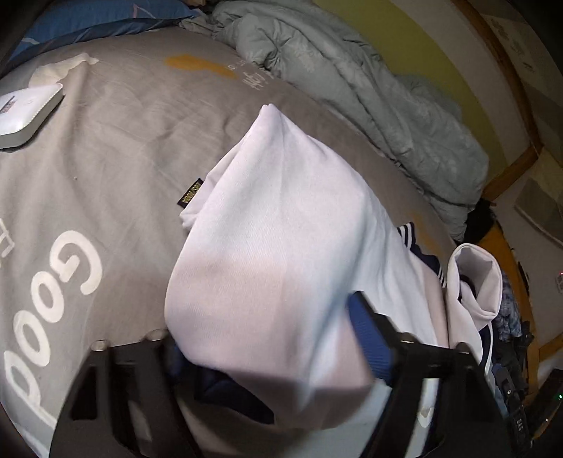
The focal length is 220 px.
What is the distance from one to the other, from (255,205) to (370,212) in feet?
0.259

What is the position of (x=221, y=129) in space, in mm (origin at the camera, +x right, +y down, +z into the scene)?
(-59, -106, 193)

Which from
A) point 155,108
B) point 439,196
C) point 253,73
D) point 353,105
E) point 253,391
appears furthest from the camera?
point 439,196

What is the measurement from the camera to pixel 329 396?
7.6 centimetres

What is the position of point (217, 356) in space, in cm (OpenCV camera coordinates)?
(-2.0, 3.9, 6.1)

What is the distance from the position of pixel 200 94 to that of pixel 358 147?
0.364 meters

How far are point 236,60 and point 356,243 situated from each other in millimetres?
474

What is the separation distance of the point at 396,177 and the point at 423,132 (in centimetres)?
23.5

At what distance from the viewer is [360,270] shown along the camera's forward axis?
121 millimetres

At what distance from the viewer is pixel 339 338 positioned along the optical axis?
9.0cm

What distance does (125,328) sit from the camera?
0.073 metres

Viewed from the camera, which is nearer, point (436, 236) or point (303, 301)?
point (303, 301)

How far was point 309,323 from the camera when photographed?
3.13 inches

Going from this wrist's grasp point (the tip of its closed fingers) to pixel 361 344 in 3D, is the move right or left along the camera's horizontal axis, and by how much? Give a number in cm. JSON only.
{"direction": "right", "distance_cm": 3.8}

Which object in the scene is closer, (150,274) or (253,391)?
(253,391)

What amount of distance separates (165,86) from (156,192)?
6.71 inches

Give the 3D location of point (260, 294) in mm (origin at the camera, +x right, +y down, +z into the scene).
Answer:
(-7, 21, 74)

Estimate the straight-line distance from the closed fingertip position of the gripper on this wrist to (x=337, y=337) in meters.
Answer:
0.050

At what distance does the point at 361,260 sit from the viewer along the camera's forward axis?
121mm

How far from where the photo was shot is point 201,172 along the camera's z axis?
149mm

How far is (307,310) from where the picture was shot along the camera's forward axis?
0.080 meters

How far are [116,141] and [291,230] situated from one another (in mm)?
143

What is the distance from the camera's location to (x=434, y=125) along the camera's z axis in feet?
1.635

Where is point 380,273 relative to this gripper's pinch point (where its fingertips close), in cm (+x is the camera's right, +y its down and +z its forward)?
(7.4, -0.6, 1.5)

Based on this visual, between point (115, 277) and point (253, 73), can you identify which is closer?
point (115, 277)

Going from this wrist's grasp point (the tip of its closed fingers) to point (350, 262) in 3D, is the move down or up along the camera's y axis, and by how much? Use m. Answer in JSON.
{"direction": "up", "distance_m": 0.021}

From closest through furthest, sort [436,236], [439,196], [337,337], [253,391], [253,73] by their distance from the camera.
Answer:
[253,391]
[337,337]
[253,73]
[436,236]
[439,196]
